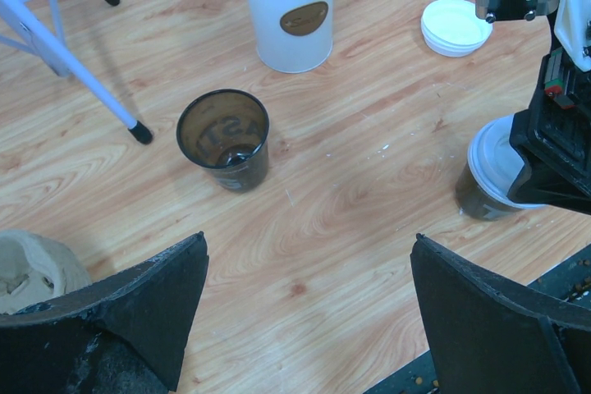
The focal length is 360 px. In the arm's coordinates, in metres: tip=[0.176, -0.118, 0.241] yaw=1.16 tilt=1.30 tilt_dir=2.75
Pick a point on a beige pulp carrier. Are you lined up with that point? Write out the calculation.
Beige pulp carrier: at (7, 263)
Spot straight below the gripper: (320, 307)
Gap right in the image ≈ -0.289 m
Gap up in the image ≈ 0.029 m
Image right, in the arm's axes = (cos(yaw), sin(yaw)) = (cos(1.16), sin(1.16)) = (0.399, 0.917)
Image up, in the arm's axes = (-sin(yaw), cos(yaw)) = (-0.917, 0.399)
Move = gap right × image right + gap up × image up = -0.289 × (0.399, 0.917) + 0.029 × (-0.917, 0.399) = (-0.142, -0.253) m
Target = tip + move = (0.176, -0.118) + (-0.142, -0.253) = (0.034, -0.371) m
Length of the move = √((-0.142)² + (-0.253)²) = 0.290 m
Lined up (within 0.02 m)? 0.290 ≥ 0.02, so no
